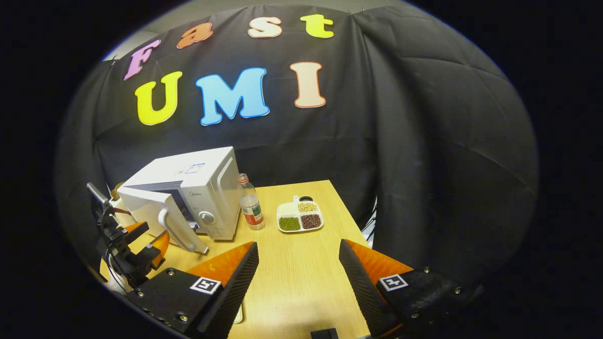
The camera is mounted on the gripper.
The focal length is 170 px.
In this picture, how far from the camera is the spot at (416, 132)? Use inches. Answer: 22.0 inches
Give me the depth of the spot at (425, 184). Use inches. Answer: 22.1 inches
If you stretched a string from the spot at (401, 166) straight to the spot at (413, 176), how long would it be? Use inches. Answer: 3.3 inches
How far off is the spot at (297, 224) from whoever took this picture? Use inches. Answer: 20.7 inches
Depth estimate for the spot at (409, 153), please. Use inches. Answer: 24.2 inches
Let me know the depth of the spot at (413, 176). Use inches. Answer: 24.3 inches
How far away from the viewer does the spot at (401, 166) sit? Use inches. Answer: 26.5 inches
